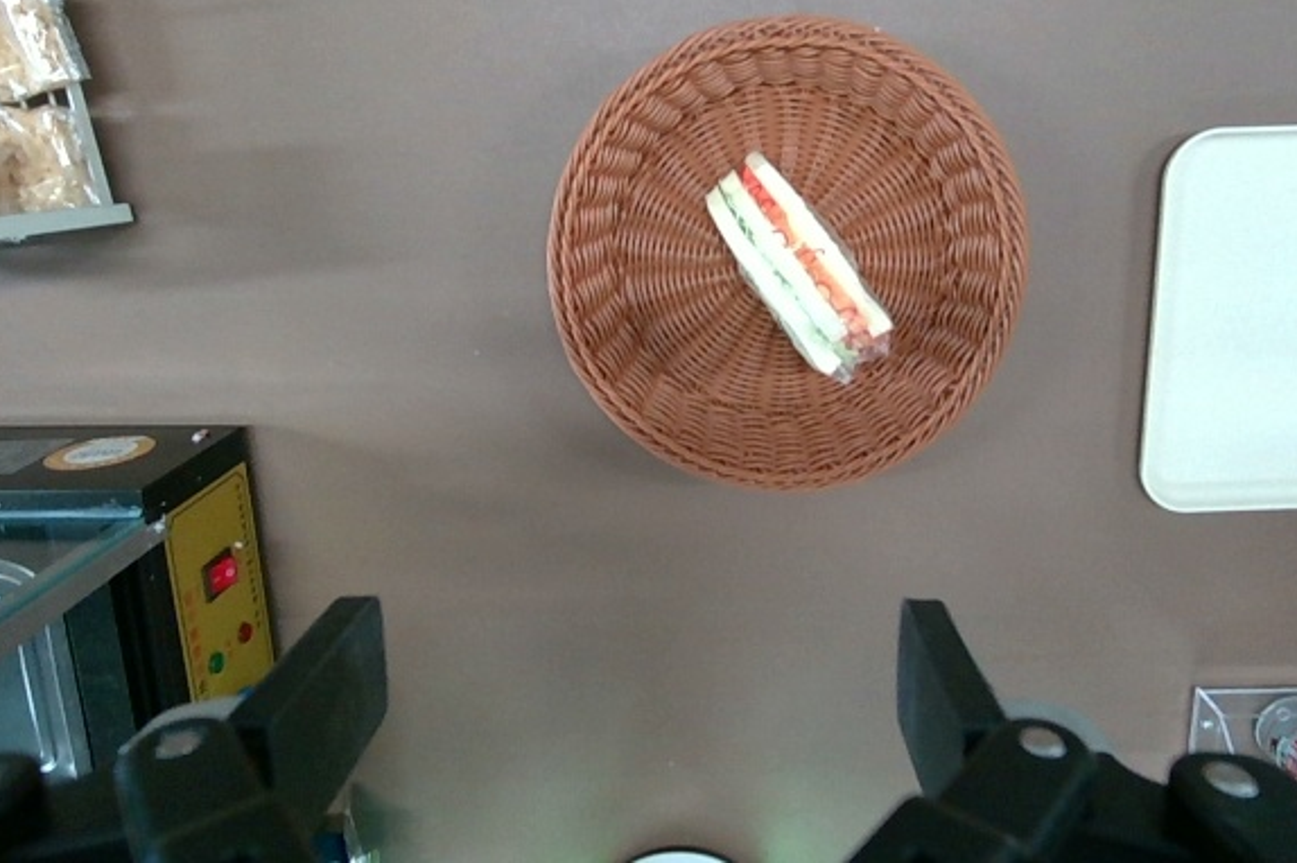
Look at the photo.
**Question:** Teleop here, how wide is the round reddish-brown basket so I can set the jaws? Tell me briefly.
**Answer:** That'd be about 29.0cm.

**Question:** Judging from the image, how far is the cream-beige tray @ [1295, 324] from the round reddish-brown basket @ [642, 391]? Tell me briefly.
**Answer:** About 44.5cm.

